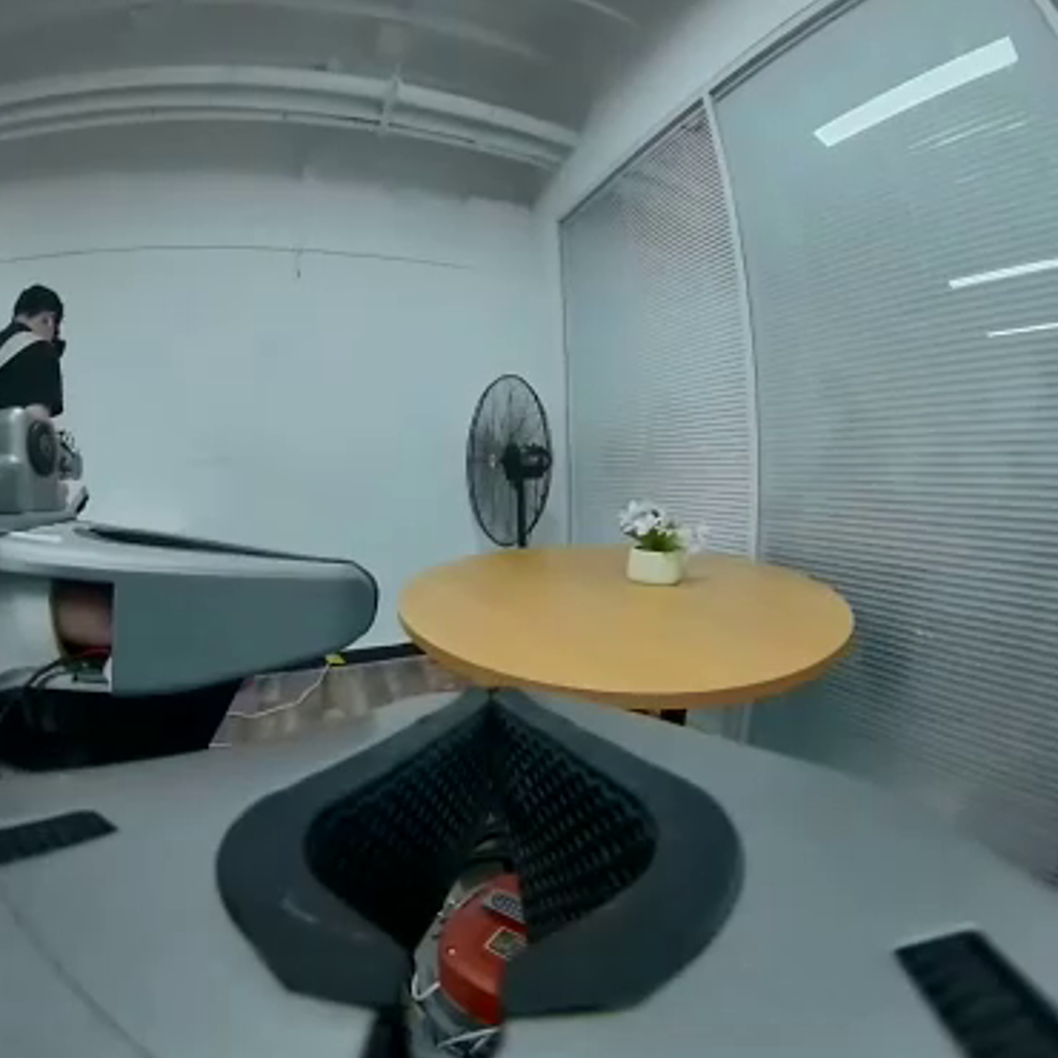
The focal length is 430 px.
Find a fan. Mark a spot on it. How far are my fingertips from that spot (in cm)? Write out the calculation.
Where the fingertips would meet: pixel (464, 678), depth ≈ 10.7 cm
Fan: pixel (513, 447), depth ≈ 198.4 cm
Ahead = object depth − fingertip depth = 198.4 − 10.7 = 187.7 cm
Right of the fingertips ≈ 11.0 cm
Down from the fingertips ≈ -18.4 cm
Straight-line distance = √(ahead² + right² + down²) = √(187.7² + 11.0² + (-18.4)²) = 188.9 cm
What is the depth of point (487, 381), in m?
2.31
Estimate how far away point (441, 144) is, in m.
2.21
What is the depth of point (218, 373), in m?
1.81
